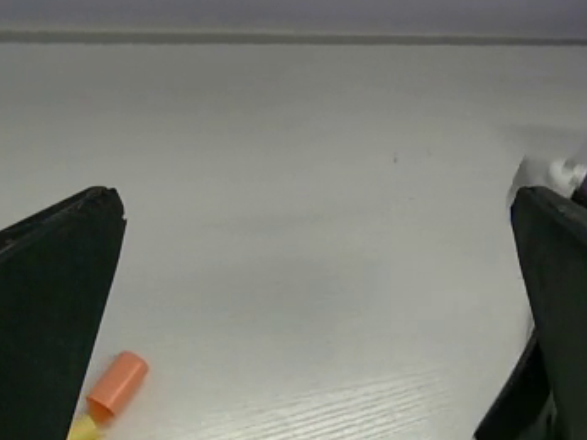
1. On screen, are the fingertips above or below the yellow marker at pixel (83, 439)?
above
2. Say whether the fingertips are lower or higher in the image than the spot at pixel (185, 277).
higher
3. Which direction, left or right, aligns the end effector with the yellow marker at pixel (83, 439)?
left
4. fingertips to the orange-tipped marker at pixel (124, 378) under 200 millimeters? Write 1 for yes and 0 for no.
0
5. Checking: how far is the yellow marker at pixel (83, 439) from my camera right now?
407 millimeters
